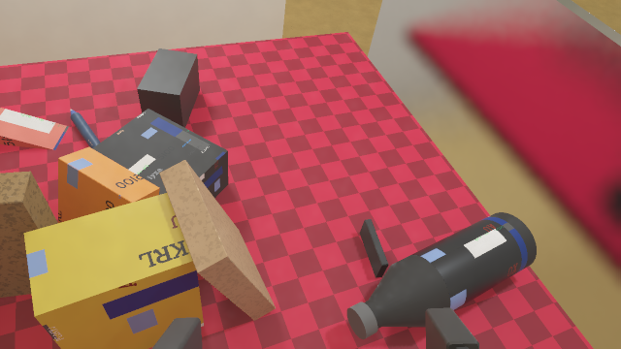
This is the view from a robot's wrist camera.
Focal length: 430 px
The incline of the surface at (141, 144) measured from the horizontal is 0°.
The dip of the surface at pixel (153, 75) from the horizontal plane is 0°.
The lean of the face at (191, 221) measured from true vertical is 70°.
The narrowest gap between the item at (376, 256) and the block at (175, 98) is 26.4 cm.
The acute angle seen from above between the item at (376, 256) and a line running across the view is 77°.
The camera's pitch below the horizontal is 48°.
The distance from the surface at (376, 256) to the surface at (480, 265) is 10.1 cm.
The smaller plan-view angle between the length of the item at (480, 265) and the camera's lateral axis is 30°.
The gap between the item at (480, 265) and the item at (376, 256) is 0.5 cm.
